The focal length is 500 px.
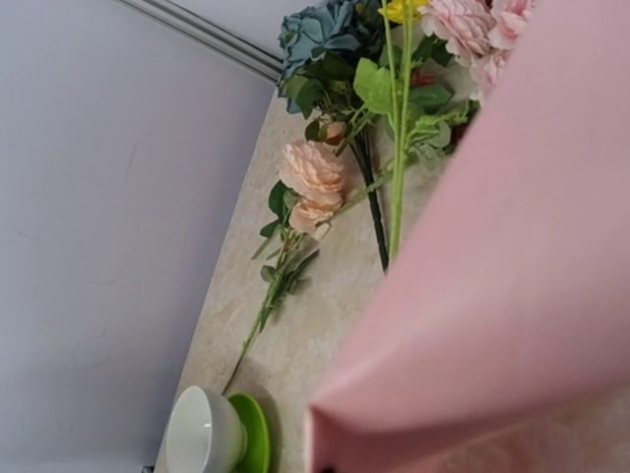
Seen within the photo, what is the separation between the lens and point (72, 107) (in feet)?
2.344

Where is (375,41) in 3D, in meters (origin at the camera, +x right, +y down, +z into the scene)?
(0.079, -0.234, 0.578)

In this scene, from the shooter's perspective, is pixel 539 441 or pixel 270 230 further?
pixel 270 230

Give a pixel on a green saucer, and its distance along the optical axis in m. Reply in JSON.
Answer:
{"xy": [254, 434], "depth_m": 0.542}

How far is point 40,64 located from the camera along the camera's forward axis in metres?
0.683

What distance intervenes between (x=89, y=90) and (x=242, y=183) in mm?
302

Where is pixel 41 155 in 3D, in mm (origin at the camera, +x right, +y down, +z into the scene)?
(-402, -122, 693)

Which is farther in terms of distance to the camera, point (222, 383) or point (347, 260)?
point (222, 383)

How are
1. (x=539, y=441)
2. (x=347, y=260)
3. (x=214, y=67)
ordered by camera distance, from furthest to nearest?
1. (x=214, y=67)
2. (x=347, y=260)
3. (x=539, y=441)

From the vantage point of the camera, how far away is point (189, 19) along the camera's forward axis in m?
0.781

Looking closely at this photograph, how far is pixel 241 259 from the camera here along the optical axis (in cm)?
73.0

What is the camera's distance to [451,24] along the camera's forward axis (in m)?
0.406

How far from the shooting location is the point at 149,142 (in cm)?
78.4

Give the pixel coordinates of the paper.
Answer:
(512,246)

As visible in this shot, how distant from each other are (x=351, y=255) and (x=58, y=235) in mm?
467

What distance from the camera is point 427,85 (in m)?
0.471

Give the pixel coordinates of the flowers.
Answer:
(364, 118)

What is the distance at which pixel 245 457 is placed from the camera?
0.544 m

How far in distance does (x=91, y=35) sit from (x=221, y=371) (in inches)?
21.65

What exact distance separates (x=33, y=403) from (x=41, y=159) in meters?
0.373

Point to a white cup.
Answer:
[202, 434]
